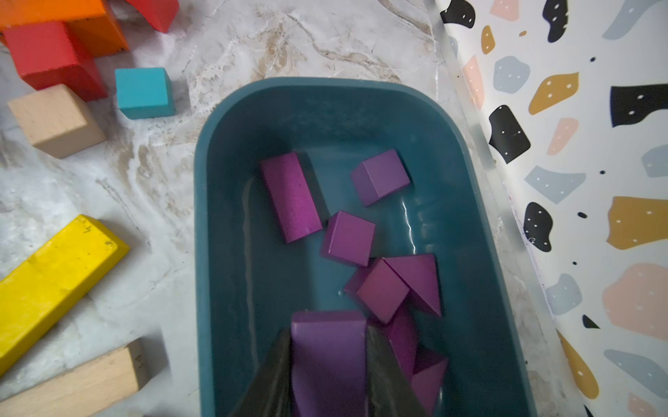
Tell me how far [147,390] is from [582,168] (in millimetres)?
369

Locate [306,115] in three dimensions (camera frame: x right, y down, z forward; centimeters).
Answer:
(-1.5, -5.7, 15.7)

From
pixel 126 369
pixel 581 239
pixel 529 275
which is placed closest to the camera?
pixel 126 369

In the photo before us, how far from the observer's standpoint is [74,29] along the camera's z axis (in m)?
0.149

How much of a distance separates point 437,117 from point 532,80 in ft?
0.522

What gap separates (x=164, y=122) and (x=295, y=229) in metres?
0.123

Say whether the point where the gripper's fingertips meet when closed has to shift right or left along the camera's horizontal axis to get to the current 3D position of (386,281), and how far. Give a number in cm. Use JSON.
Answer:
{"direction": "right", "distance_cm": 3.8}

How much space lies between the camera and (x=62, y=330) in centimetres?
13.5

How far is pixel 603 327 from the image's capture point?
21.7 centimetres

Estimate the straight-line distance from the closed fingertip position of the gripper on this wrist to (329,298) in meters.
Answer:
0.081

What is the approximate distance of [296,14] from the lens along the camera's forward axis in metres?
0.223

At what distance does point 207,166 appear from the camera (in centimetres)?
11.1

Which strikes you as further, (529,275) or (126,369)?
(529,275)

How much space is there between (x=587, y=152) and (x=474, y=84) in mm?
132

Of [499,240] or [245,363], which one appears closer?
[245,363]

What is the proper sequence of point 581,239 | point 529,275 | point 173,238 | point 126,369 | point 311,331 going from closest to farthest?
point 311,331, point 126,369, point 173,238, point 581,239, point 529,275

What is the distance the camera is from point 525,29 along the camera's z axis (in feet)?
0.746

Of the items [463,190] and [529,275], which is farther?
[529,275]

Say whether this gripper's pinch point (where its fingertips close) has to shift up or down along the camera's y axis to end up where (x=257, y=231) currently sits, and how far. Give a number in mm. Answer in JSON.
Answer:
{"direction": "up", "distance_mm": 34}

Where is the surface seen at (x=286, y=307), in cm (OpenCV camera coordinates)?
(-3.1, 6.6, 16.6)

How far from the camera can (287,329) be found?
0.298 feet

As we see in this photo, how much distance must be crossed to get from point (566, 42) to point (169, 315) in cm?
37.1

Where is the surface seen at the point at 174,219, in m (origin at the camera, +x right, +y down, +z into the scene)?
(-0.107, 0.008, 0.161)

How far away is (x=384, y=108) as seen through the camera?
16.3 cm

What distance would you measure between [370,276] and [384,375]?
8.7cm

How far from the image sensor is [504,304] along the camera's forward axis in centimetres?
13.7

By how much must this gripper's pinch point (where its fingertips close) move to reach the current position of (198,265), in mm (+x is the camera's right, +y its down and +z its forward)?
(-58, -27, 7)
